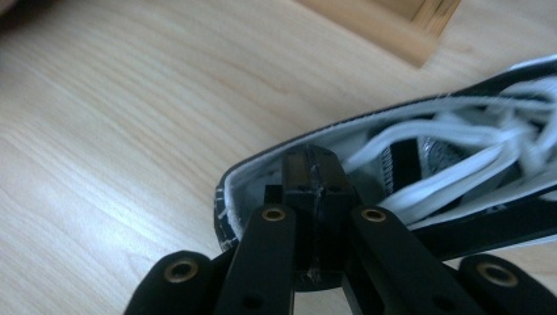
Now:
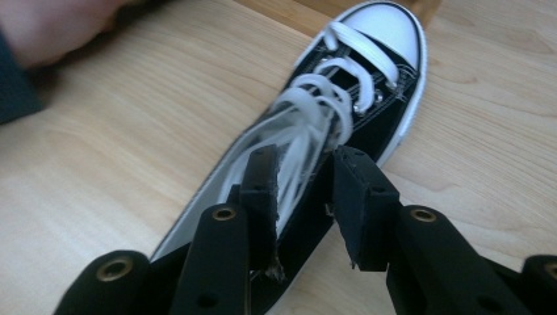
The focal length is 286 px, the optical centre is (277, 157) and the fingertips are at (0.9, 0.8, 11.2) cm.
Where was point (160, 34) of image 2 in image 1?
[114, 2]
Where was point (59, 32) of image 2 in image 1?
out of view
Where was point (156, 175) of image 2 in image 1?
[110, 194]
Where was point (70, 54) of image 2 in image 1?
out of view
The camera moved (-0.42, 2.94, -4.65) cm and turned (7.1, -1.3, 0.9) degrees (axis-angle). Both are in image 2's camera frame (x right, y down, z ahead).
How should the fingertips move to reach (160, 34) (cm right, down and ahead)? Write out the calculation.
Match in image 1: (114, 2)
Lens distortion: small
With the camera's turn undone = (114, 2) rotated by (-7.1, 1.3, -0.9) degrees = (129, 49)
Parallax in x = 129 - 160 = -31 px
Pixels from centre = 129 - 277 = -148 px
Depth = (focal length * move right - pixels from centre * move ahead) / parallax = (286 * (-0.42) - (-148) * (-4.65)) / (-31) = (-120.12 - 688.2) / (-31) = -808.32 / (-31) = 26.1 cm
Right of the camera ~ -10.7 cm
Down from the camera ~ -11.4 cm
From the fingertips = (right, down, depth) - fingertips = (-10.7, -11.4, 26.1) - (0.9, 0.8, 11.2) = (-11.6, -12.2, 14.9) cm
If I closed now, would that point be between the fingertips? no
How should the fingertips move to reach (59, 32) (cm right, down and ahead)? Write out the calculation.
Match in image 1: out of view, so can't triangulate
Estimated depth ~ 20.3 cm
Right of the camera ~ -15.6 cm
Down from the camera ~ -9.0 cm
From the fingertips = (right, down, depth) - fingertips = (-15.6, -9.0, 20.3) - (0.9, 0.8, 11.2) = (-16.5, -9.8, 9.1) cm
If I closed now, would that point be between the fingertips? no
